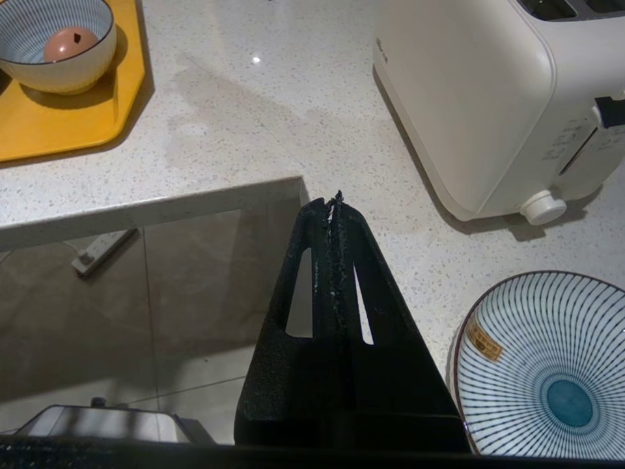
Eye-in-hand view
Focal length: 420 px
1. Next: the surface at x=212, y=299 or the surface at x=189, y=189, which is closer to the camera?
surface at x=189, y=189
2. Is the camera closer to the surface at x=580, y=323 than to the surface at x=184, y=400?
yes
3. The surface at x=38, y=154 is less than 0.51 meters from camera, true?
yes
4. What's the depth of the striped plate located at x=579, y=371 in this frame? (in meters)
0.324
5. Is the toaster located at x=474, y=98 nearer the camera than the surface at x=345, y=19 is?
yes
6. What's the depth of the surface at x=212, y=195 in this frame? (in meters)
0.379
